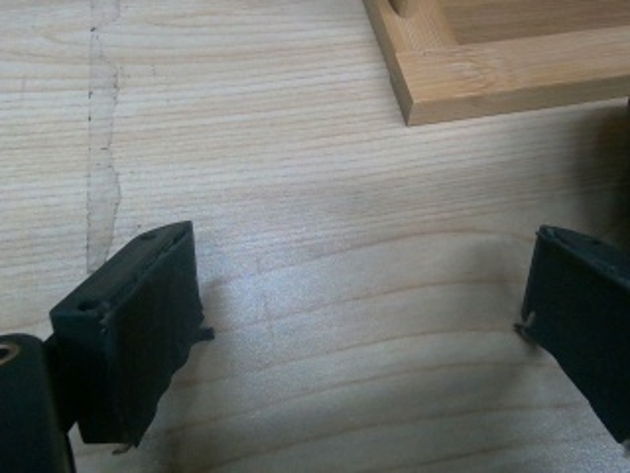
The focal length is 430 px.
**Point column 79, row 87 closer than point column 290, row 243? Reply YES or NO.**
NO

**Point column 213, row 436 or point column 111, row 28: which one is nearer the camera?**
point column 213, row 436

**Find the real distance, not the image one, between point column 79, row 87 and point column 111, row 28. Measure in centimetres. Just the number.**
2.8

